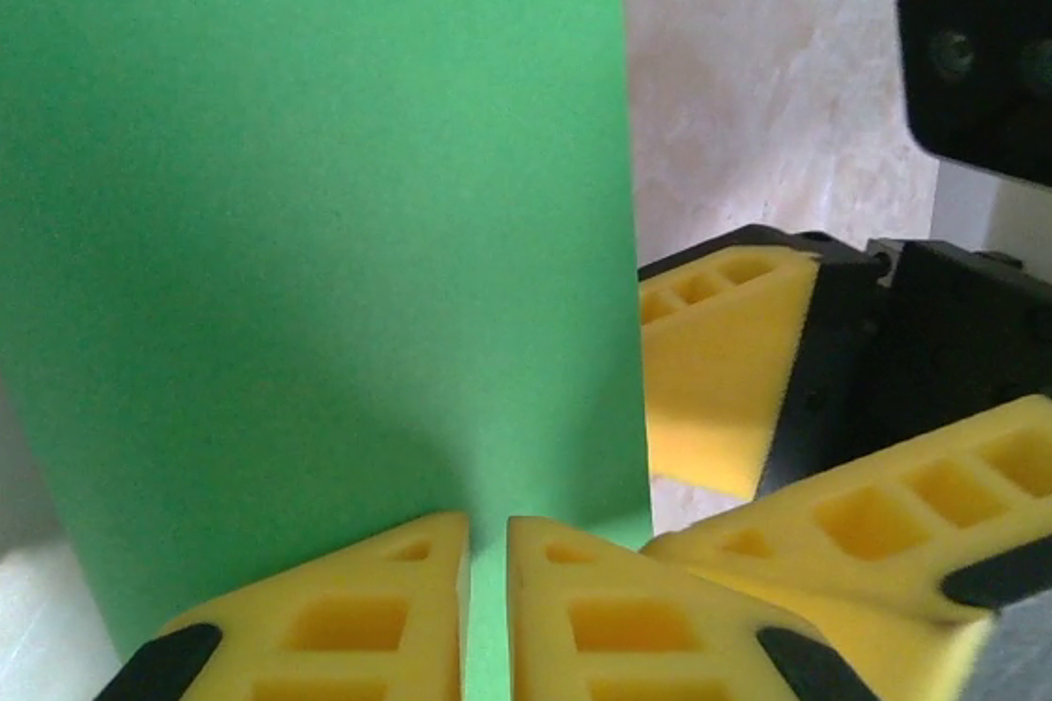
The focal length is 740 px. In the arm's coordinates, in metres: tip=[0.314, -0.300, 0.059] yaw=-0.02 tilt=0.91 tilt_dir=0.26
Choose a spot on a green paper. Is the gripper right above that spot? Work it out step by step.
Green paper: pixel (260, 103)
Where the gripper would land: (478, 546)
Gap right in the image ≈ -0.022 m
Gap up in the image ≈ 0.056 m
Image right, in the arm's axes = (cos(yaw), sin(yaw)) = (cos(-0.02), sin(-0.02)) = (1.000, -0.020)
Image up, in the arm's axes = (-sin(yaw), cos(yaw)) = (0.020, 1.000)
Move = gap right × image right + gap up × image up = -0.022 × (1.000, -0.020) + 0.056 × (0.020, 1.000) = (-0.021, 0.056) m
Target = tip + move = (0.314, -0.300) + (-0.021, 0.056) = (0.293, -0.244) m
Length of the move = √((-0.021)² + 0.056²) = 0.060 m
Lined up (within 0.02 m)? 0.060 ≥ 0.02, so no
